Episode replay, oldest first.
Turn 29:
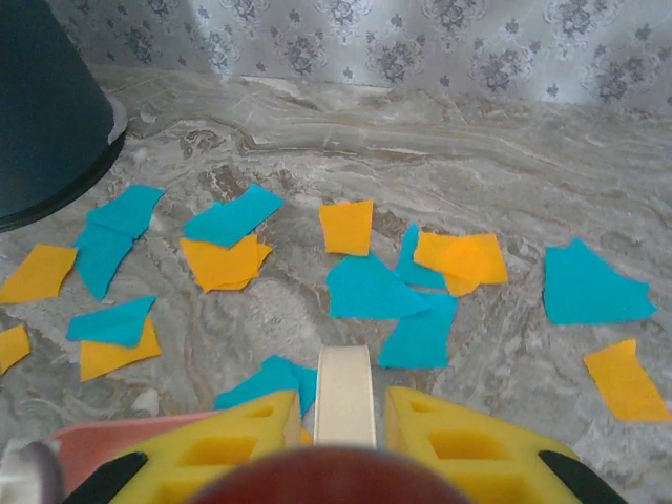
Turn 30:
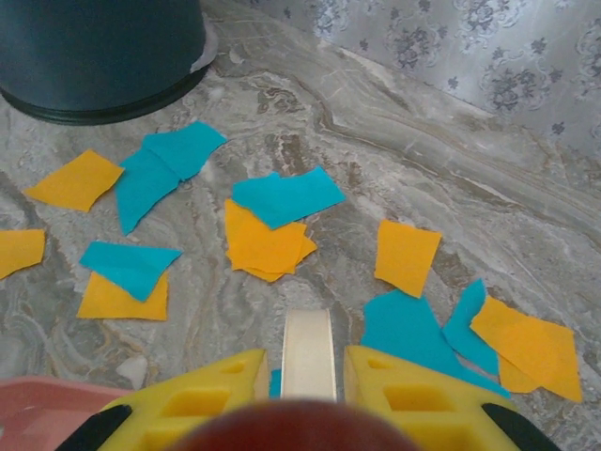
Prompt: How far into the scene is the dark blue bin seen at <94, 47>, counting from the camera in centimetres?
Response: 31.4 centimeters

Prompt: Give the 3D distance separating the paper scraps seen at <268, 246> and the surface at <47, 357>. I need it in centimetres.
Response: 16.8 centimeters

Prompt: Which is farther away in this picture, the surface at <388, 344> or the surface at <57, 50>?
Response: the surface at <57, 50>

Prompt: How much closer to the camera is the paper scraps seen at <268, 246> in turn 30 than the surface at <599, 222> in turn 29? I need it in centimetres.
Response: 6.4 centimeters

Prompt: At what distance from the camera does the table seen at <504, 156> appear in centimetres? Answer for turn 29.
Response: 41.3 centimeters

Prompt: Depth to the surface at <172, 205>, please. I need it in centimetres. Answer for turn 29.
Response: 41.4 centimeters

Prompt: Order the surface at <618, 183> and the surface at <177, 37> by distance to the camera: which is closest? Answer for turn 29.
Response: the surface at <618, 183>

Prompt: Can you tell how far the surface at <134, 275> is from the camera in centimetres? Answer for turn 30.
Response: 27.5 centimeters

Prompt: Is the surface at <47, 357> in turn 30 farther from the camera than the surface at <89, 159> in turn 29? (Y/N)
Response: N

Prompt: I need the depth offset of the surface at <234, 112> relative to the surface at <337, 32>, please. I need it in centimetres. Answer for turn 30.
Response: -6.7 centimeters

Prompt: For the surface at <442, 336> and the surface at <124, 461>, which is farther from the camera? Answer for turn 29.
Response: the surface at <442, 336>

